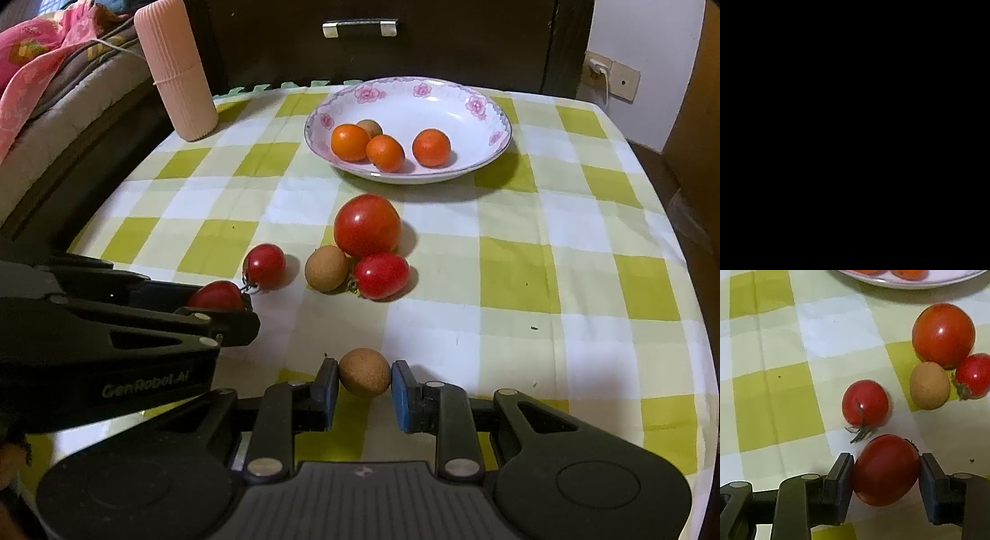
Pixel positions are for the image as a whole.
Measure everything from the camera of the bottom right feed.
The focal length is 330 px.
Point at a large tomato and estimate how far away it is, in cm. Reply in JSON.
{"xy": [942, 335], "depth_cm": 20.8}
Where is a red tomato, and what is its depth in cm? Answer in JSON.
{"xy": [885, 469], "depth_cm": 14.2}
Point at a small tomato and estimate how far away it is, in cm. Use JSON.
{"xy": [976, 375], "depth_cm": 20.9}
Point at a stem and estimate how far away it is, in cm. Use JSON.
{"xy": [860, 429], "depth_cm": 19.5}
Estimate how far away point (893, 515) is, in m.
0.178
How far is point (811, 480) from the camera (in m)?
0.107
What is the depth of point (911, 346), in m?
0.243
